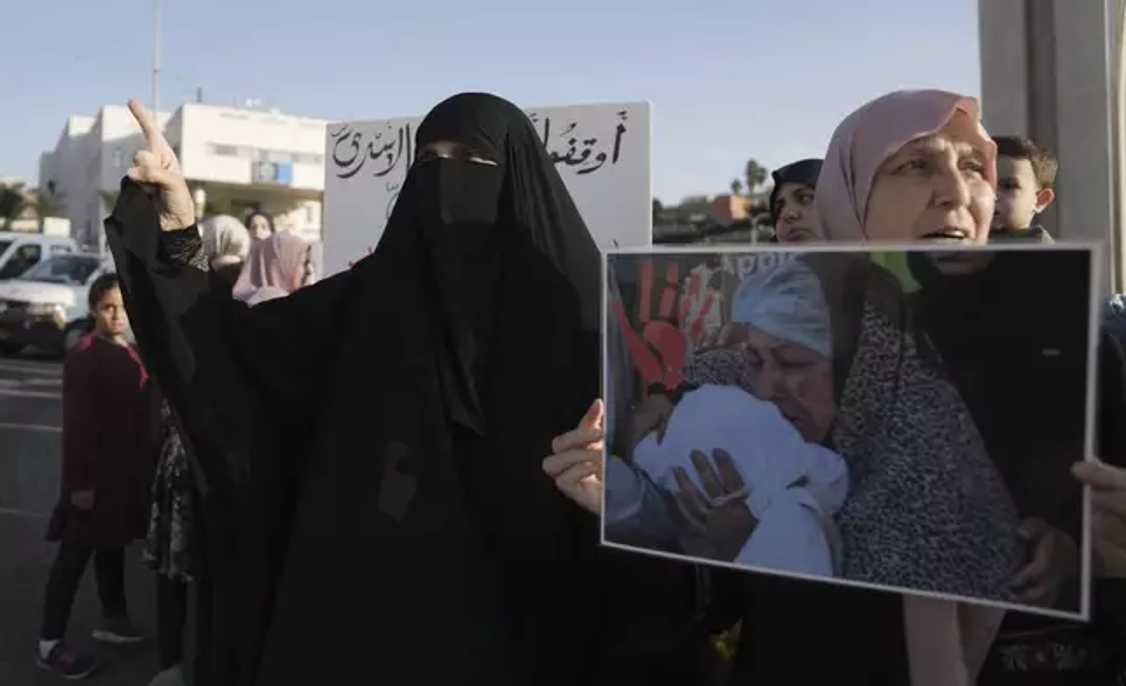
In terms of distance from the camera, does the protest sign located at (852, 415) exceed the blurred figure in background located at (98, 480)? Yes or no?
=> no
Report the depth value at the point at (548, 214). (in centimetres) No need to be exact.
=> That's 225 cm.
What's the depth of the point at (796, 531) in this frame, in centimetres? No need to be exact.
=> 161 cm from the camera.
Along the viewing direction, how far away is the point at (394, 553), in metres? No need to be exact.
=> Approximately 2.05 m.
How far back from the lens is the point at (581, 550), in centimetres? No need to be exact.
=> It's roughly 213 cm from the lens.
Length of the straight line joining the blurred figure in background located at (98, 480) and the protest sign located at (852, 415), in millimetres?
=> Around 2896 mm.
